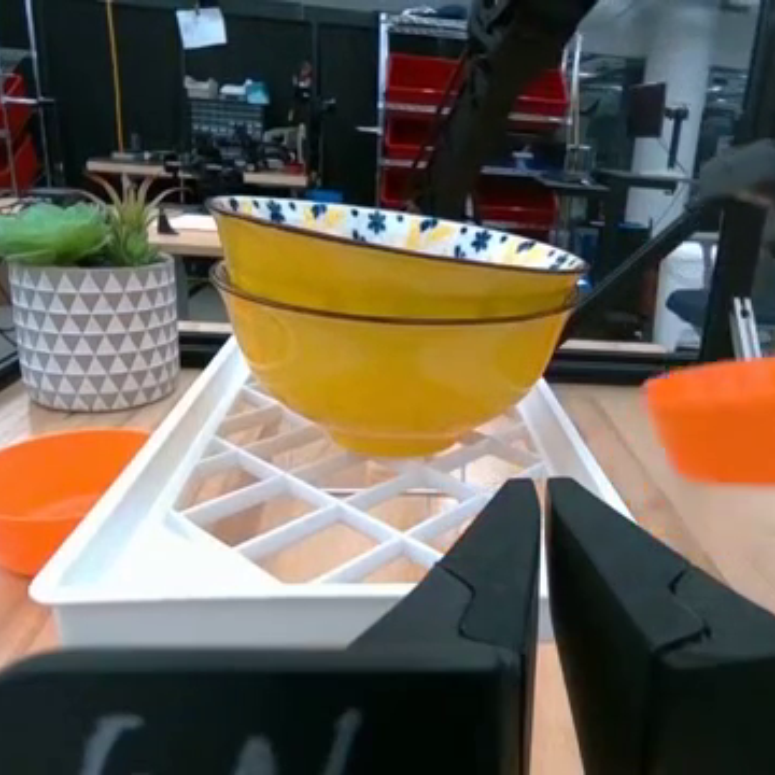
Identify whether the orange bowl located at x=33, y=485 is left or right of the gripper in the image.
Left, no doubt.
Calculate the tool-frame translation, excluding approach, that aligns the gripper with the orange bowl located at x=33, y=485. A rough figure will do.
Move 29 cm left and 14 cm down.
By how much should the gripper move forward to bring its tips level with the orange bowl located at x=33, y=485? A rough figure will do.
29 cm in the pointing direction.
